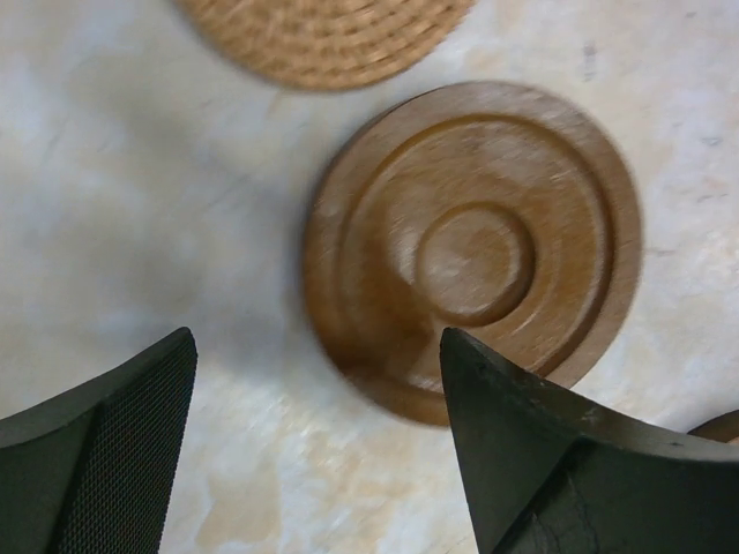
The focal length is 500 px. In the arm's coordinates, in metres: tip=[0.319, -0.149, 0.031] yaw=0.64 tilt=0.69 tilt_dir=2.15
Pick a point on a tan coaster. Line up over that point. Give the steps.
Tan coaster: at (473, 230)
Where the gripper would land: (316, 334)
Offset right in the picture ~ 0.049 m
Offset up in the picture ~ 0.032 m
Picture right, in the arm's axes = (cos(yaw), sin(yaw)) = (cos(0.64), sin(0.64)) = (0.802, 0.597)
Picture up, in the arm's axes = (-sin(yaw), cos(yaw)) = (-0.597, 0.802)
Move = offset right * picture right + offset up * picture up = 0.049 * (0.802, 0.597) + 0.032 * (-0.597, 0.802) = (0.020, 0.055) m
Goal = tip + move = (0.319, -0.149) + (0.020, 0.055) = (0.339, -0.094) m
Length of the move = sqrt(0.020**2 + 0.055**2) = 0.059 m
Lined up before moving (within 0.02 m)? 0.059 >= 0.02, so no
